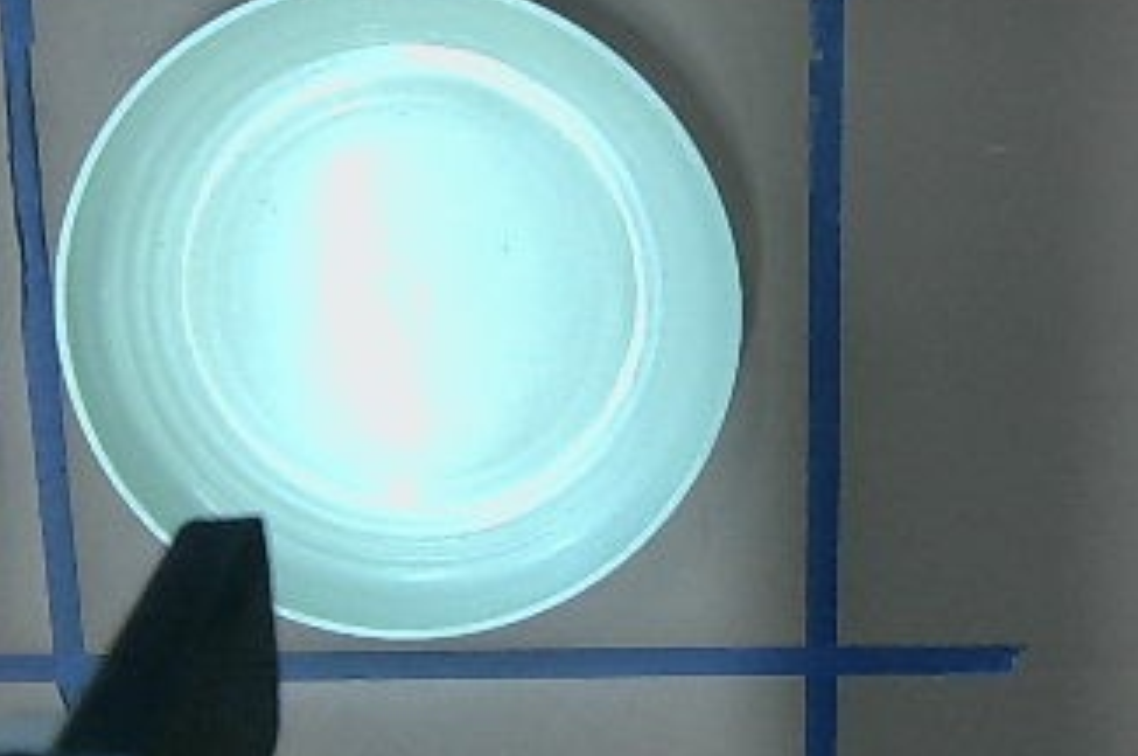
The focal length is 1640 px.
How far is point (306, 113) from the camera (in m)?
0.474
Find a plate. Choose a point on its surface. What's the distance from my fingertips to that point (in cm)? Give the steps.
Where the fingertips would meet: at (759, 562), depth ≈ 15.9 cm
Plate: at (397, 295), depth ≈ 48.7 cm
Forward = object depth − fingertip depth = 48.7 − 15.9 = 32.8 cm
Right of the fingertips ≈ -8.4 cm
Down from the fingertips ≈ 0.0 cm
Total distance = √(forward² + right² + down²) = √(32.8² + (-8.4)² + 0.0²) = 33.9 cm
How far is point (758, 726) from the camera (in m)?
0.521
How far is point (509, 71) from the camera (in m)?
0.467
